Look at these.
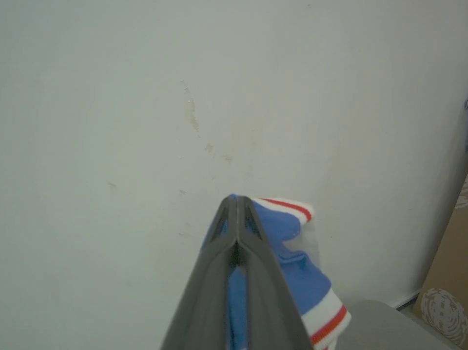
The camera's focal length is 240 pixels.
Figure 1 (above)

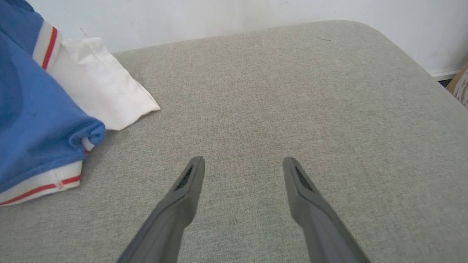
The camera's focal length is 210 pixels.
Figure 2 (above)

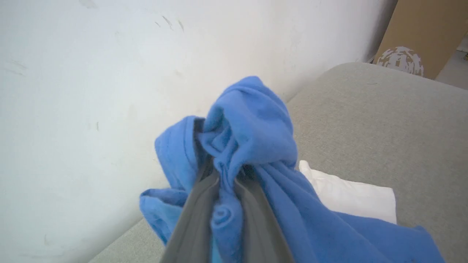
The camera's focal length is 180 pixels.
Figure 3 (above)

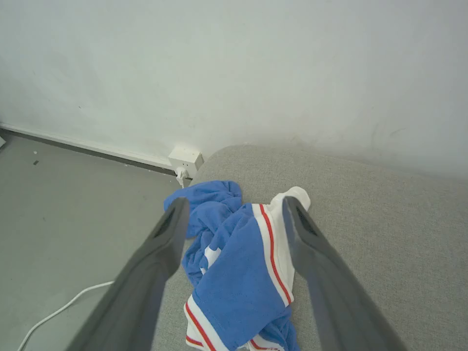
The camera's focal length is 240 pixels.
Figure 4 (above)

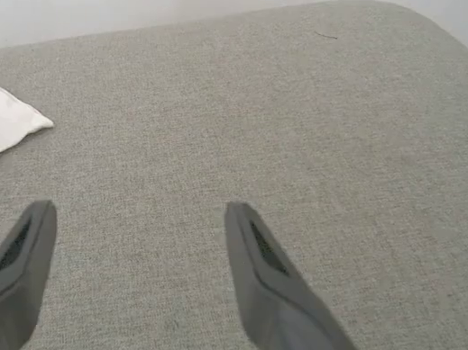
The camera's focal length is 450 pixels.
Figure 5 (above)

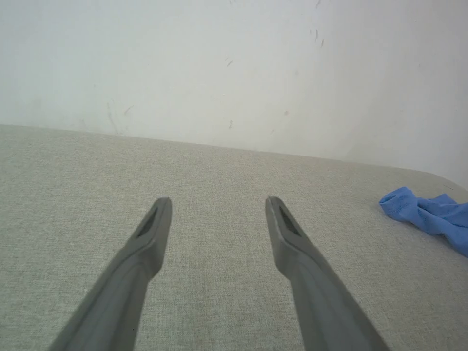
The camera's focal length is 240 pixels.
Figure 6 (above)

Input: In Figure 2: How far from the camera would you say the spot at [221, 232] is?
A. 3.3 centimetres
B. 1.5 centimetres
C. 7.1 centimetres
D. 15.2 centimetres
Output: D. 15.2 centimetres
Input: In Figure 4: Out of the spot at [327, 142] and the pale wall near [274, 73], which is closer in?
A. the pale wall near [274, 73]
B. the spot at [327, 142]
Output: A. the pale wall near [274, 73]
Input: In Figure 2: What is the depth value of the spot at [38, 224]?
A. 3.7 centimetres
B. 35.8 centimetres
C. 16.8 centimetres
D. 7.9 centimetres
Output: C. 16.8 centimetres
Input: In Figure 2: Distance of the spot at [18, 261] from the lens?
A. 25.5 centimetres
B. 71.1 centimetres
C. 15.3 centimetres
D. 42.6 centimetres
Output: C. 15.3 centimetres
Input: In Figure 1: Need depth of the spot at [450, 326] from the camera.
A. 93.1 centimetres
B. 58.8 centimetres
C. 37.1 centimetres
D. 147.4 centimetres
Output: A. 93.1 centimetres
